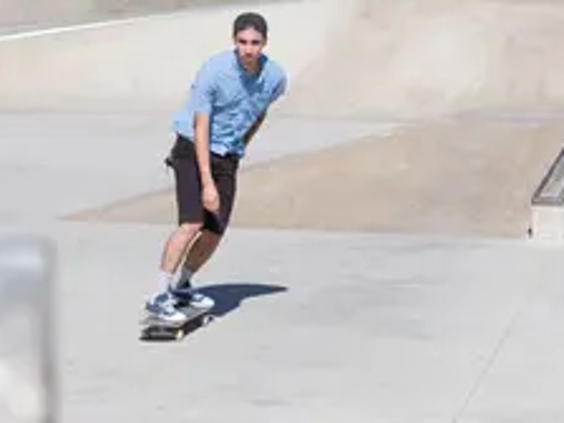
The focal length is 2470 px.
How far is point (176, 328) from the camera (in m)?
11.148
